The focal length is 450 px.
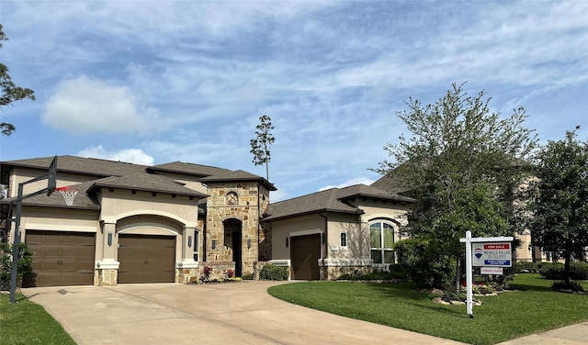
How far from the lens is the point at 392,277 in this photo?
20.9 m

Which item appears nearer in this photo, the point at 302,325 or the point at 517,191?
the point at 302,325

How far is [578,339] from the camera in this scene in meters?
9.15

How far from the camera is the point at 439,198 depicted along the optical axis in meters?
18.2

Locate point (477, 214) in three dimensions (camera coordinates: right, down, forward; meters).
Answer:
(5.45, 1.24, 13.45)

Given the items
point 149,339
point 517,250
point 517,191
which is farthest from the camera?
point 517,250

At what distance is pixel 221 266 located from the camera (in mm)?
22016

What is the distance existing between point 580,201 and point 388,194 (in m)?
9.57

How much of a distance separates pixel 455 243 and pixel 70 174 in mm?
20788

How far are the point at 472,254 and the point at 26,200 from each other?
17.2m

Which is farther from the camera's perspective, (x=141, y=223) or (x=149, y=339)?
(x=141, y=223)

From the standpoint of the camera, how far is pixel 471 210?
1352 cm

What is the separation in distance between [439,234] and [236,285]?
912 centimetres

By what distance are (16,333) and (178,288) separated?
9606 mm

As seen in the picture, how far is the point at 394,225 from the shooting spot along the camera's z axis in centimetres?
2491

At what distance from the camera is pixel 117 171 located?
2711 cm

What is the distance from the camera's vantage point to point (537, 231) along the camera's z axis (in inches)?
695

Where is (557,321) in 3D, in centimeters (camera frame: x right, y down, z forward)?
(624, 354, 1072)

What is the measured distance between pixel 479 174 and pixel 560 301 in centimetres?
563

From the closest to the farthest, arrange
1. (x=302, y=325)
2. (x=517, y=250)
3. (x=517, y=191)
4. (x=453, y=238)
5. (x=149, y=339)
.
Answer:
(x=149, y=339), (x=302, y=325), (x=453, y=238), (x=517, y=191), (x=517, y=250)

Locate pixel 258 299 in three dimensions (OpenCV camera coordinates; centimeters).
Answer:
(-108, 390, 1387)

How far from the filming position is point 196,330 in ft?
30.1

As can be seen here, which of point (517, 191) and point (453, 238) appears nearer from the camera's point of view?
point (453, 238)
